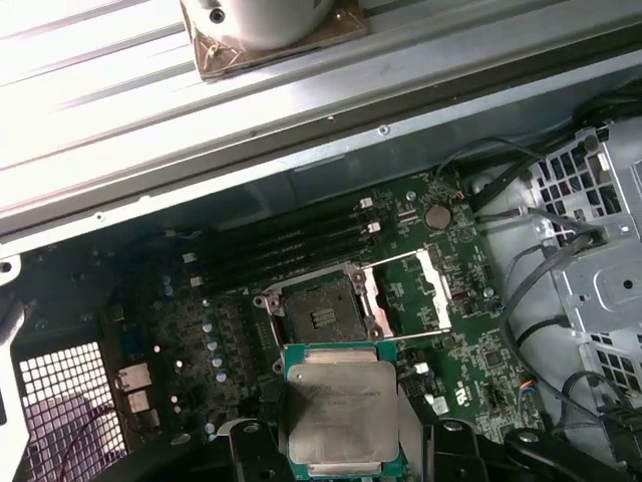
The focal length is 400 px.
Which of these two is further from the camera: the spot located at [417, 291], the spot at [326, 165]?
spot located at [417, 291]

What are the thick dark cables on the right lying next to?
A metal panel with a grid of holes.

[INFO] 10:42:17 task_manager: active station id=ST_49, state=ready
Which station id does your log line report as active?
ST_49

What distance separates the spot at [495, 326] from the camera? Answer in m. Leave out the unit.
0.322

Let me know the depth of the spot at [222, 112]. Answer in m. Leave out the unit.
0.365

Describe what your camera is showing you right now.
My gripper is holding a computer processor with a green edge above an open socket on a motherboard inside a metal case, with cables on the right and a ridged metal surface at the top.

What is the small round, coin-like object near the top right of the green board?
It looks like a coin cell battery.

